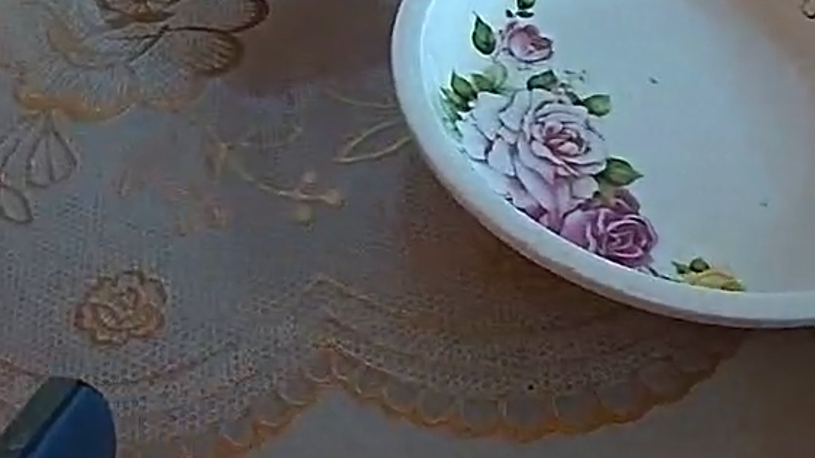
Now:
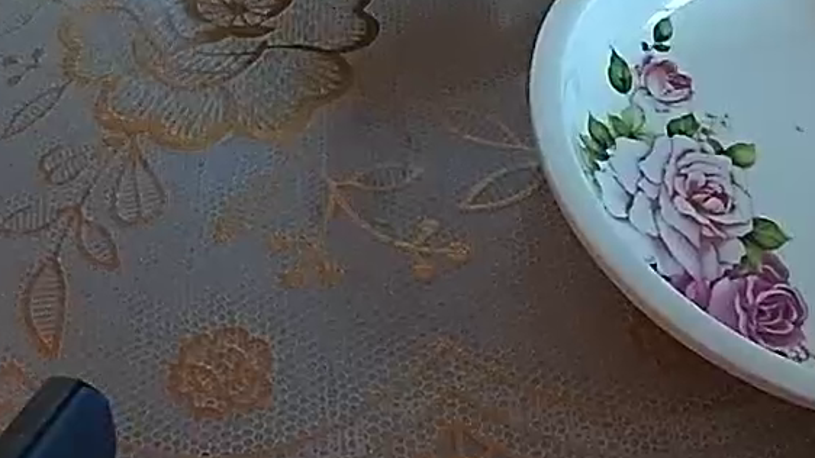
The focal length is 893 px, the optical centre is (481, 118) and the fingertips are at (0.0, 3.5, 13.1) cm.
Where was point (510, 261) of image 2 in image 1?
[382, 204]
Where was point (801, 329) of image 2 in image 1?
[650, 253]
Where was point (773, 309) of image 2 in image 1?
[623, 236]
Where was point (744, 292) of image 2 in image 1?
[596, 221]
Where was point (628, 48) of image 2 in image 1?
[492, 15]
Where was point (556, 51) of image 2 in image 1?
[417, 17]
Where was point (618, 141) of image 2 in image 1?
[480, 95]
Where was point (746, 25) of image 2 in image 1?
out of view
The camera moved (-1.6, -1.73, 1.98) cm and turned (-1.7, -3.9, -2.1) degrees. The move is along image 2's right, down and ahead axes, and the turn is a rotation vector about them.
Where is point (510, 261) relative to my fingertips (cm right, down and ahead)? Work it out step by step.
In image 1: (382, 204)
Lens distortion: small
With the camera's turn undone = (382, 204) rotated by (1.7, 3.9, 2.1) degrees = (441, 174)
Shift in y = 174 - 261 = -87 px
Pixels from centre = 174 - 118 = 56 px
Depth = (focal length · move down - pixels from centre · move ahead) / shift = (893 · (-1.73) - 56 · 1.98) / (-87) = (-1544.89 - 110.88) / (-87) = -1655.77 / (-87) = 19.0 cm
Right of the camera = (x - centre x) · depth / focal length = (510 - 481) · 19.0 / 893 = 0.6 cm
Down from the camera = (y - centre y) · depth / focal length = (261 - 118) · 19.0 / 893 = 3.0 cm
Offset = (right, down, depth) - fingertips = (0.6, 3.0, 19.0) - (0.0, 3.5, 13.1) = (0.6, -0.5, 5.9) cm
Between the fingers? no
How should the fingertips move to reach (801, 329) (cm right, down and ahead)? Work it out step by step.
In image 1: (650, 253)
Lens distortion: too large to triangulate
Depth by eye ≈ 17.0 cm
Right of the camera ≈ 6.5 cm
Down from the camera ≈ 4.3 cm
Offset = (right, down, depth) - fingertips = (6.5, 4.3, 17.0) - (0.0, 3.5, 13.1) = (6.5, 0.8, 3.9) cm
Between the fingers? no
